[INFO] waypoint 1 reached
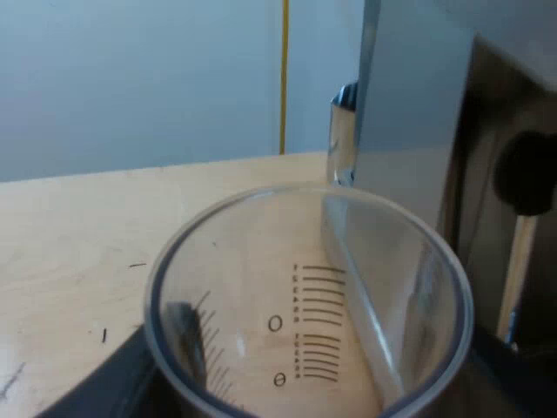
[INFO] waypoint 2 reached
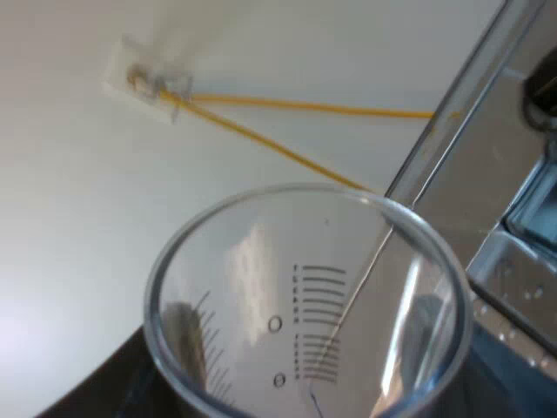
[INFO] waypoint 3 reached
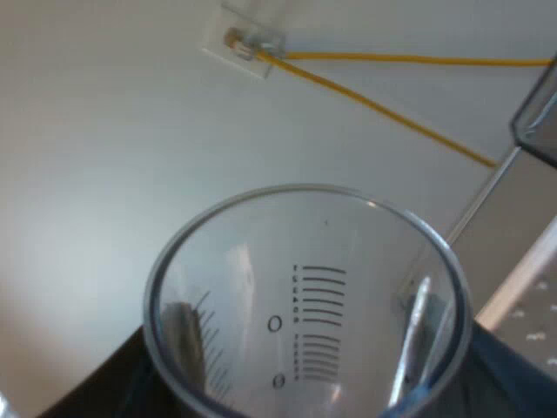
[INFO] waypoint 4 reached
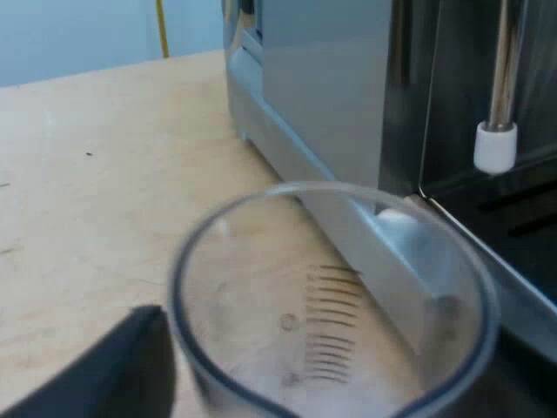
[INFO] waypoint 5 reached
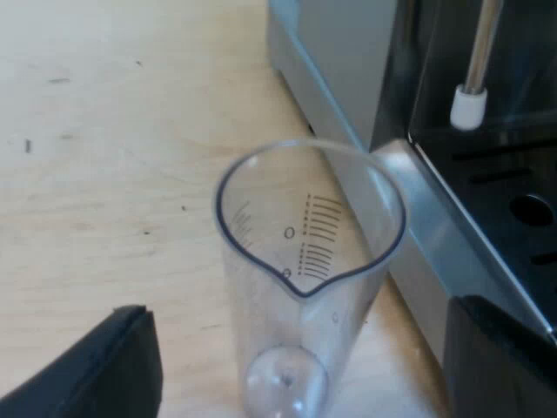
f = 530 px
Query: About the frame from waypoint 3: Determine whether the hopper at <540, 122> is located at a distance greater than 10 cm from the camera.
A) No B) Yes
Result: B) Yes
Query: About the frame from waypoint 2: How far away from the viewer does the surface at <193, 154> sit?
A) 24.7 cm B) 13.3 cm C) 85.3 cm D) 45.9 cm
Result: C) 85.3 cm
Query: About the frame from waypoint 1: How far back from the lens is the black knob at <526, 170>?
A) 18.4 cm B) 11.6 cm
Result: A) 18.4 cm
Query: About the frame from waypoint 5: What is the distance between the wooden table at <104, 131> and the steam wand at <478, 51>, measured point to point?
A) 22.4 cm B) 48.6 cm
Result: A) 22.4 cm
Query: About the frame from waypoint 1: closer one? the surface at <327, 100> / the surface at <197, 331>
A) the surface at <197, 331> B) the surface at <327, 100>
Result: A) the surface at <197, 331>
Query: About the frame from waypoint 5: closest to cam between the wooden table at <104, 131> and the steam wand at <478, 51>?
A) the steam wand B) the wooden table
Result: A) the steam wand
